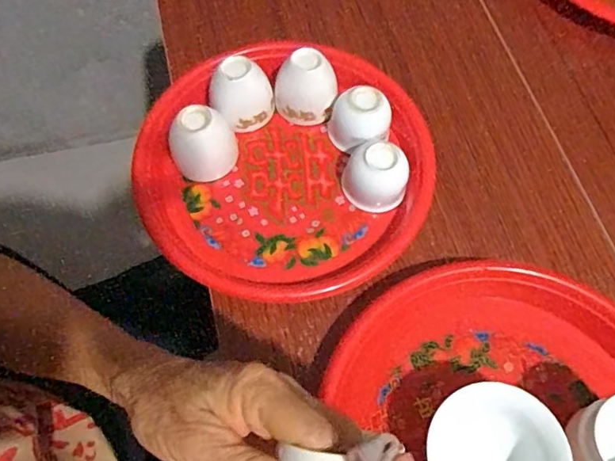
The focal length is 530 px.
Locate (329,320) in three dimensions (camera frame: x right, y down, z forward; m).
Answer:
(0.017, 0.069, 0.404)

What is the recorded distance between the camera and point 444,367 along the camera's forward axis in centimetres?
38.6

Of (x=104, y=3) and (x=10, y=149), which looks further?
(x=10, y=149)

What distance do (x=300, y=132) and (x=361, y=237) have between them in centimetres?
11.4

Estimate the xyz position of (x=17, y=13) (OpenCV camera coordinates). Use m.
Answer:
(-0.446, -0.335, 0.809)

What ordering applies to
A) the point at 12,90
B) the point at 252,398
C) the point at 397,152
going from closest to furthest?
the point at 252,398, the point at 397,152, the point at 12,90

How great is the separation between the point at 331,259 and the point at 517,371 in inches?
6.31

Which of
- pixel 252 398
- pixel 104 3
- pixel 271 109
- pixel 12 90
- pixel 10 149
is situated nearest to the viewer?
pixel 252 398

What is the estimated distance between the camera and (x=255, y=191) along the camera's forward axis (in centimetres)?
44.9

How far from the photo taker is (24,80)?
3.100ft

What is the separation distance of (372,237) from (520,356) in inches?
5.59

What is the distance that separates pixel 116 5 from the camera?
2.730ft

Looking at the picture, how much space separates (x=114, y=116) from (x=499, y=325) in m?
0.907

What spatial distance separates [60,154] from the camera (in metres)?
1.101

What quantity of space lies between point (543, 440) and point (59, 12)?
0.869 meters

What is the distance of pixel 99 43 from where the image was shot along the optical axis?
905 mm

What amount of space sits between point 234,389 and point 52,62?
34.61 inches

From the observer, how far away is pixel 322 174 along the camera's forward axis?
0.453m

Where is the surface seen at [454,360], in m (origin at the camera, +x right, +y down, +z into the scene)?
(0.109, 0.096, 0.388)

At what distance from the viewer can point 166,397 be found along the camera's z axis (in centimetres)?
24.9

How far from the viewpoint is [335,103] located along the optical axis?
0.447 metres

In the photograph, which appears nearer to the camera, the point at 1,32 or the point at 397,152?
the point at 397,152
